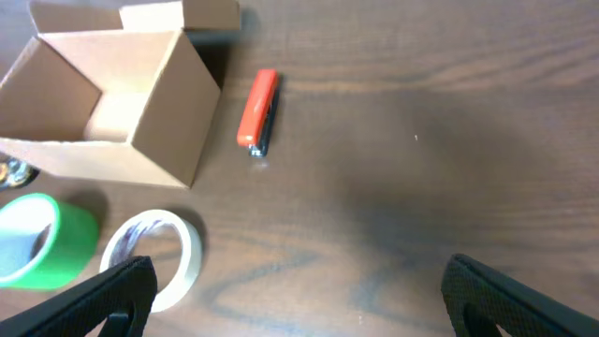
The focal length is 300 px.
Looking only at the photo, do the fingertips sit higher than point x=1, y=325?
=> Yes.
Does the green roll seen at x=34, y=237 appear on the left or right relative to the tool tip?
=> Left.
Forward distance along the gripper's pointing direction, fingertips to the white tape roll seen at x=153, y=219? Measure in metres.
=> About 0.184 metres.
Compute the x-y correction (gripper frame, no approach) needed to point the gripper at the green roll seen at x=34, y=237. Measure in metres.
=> Left: 0.296 metres and down: 0.140 metres.
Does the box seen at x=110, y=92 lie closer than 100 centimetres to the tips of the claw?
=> Yes.
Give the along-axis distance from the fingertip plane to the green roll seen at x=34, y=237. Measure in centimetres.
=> About 20.0 centimetres.
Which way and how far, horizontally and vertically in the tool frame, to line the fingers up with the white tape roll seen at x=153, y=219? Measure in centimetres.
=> Left: 14.7 centimetres and down: 10.5 centimetres.
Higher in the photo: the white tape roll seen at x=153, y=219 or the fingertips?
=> The white tape roll seen at x=153, y=219.
